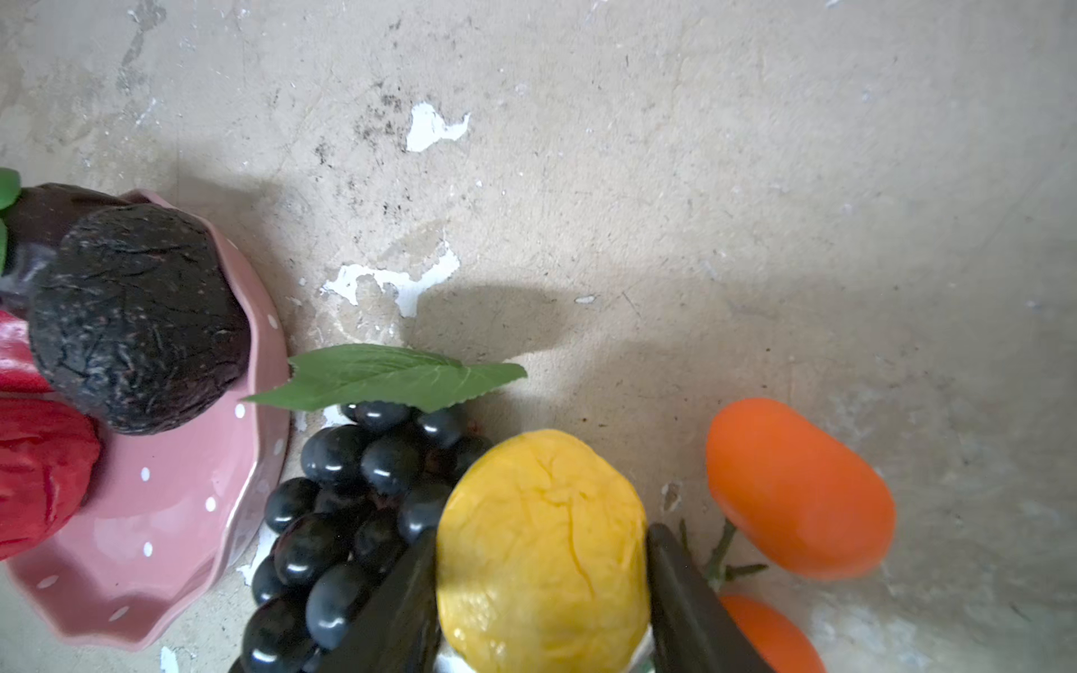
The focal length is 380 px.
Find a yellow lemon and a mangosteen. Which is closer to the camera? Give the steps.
Yellow lemon: pixel (544, 599), depth ≈ 7.6 cm
Mangosteen: pixel (140, 330), depth ≈ 12.8 cm
Compare the depths: 7.6 < 12.8
Answer: yellow lemon
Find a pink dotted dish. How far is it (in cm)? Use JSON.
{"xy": [166, 522], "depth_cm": 18.1}
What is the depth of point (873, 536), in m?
0.08
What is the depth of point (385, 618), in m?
0.07
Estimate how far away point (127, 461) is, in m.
0.19
